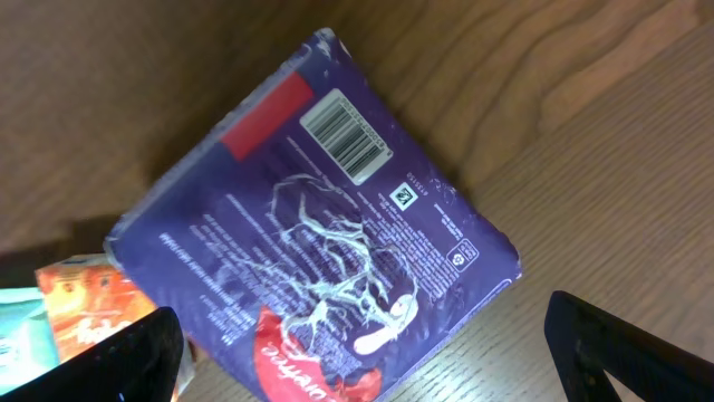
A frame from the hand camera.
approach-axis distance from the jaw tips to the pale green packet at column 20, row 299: 6.7 centimeters
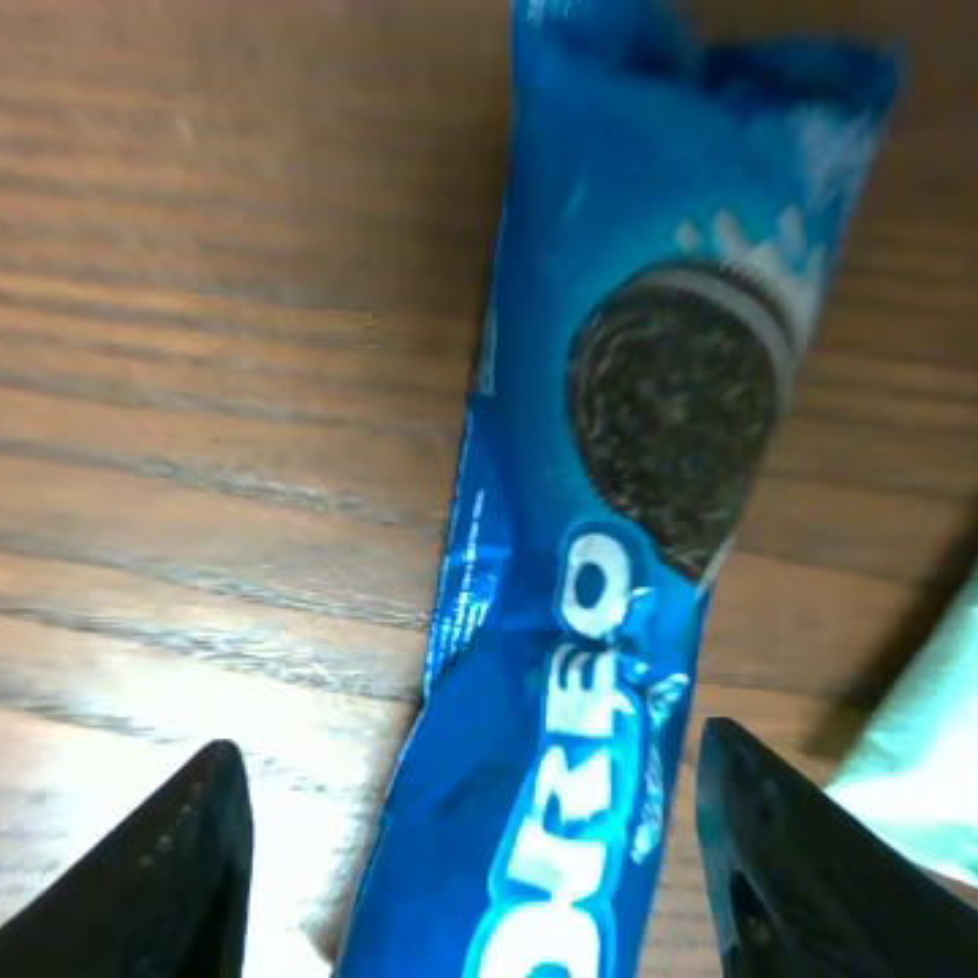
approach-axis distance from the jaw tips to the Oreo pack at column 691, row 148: 5.3 centimeters
